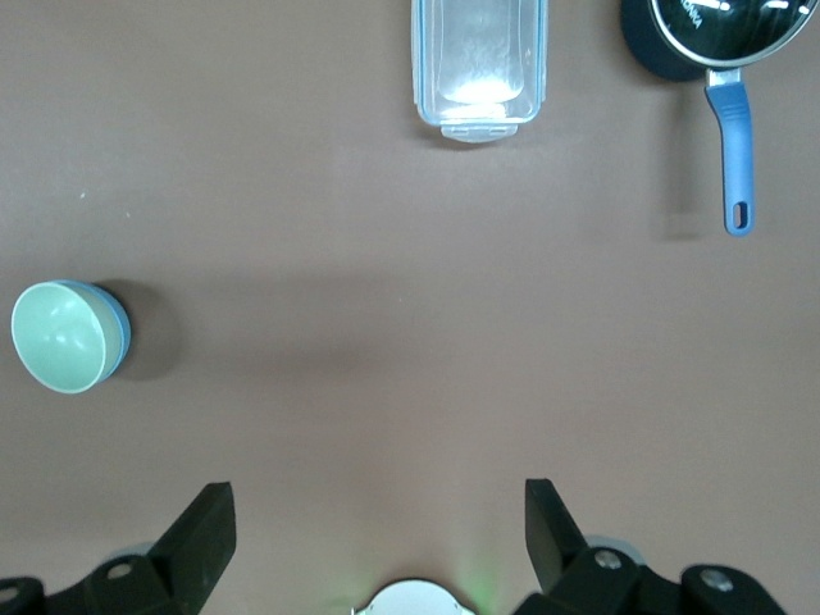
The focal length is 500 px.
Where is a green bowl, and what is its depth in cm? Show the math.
Location: (69, 326)
Edge pixels: (12, 336), (130, 336)
Size in the image = 130 − 12 = 118 px
Actual size ≈ 14.2 cm
Depth = focal length × actual size / size in the image = 500 × 14.2 / 118 = 60.2 cm
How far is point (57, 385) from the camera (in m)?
0.615
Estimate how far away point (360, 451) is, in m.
0.695
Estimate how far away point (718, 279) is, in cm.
64.0
